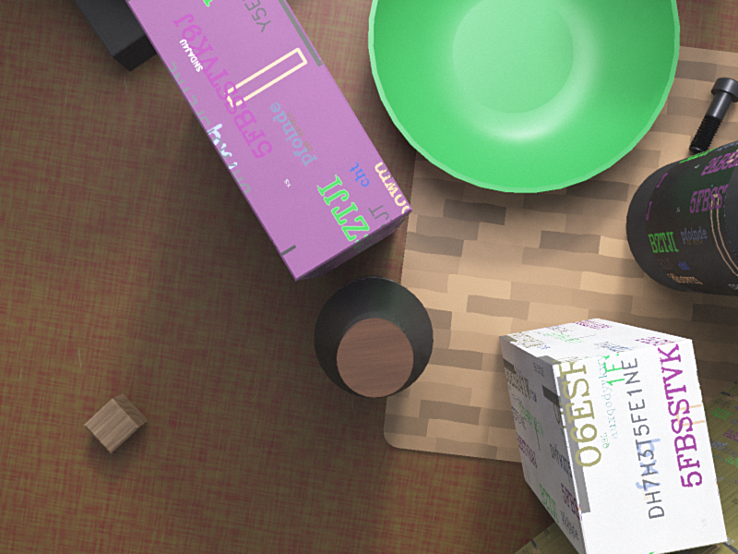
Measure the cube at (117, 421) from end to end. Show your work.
Real size ≈ 3.0 cm
Opposite edges: (98, 439), (134, 406)
Size in the image = √((134 - 98)² + (439 - 406)²) = 49 px
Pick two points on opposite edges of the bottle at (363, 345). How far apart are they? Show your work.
Real size ≈ 5.8 cm
Opposite edges: (329, 376), (418, 299)
Size in the image = √((418 - 329)² + (376 - 299)²) = 118 px
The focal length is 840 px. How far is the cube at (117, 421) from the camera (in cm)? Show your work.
Depth = focal length × real size / size in the image = 840 × 3.0 / 49 = 51.4 cm
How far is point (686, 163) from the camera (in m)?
0.492
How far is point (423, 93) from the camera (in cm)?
54.6
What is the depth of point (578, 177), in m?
0.517
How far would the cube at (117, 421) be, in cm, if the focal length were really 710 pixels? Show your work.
Depth = focal length × real size / size in the image = 710 × 3.0 / 49 = 43.5 cm
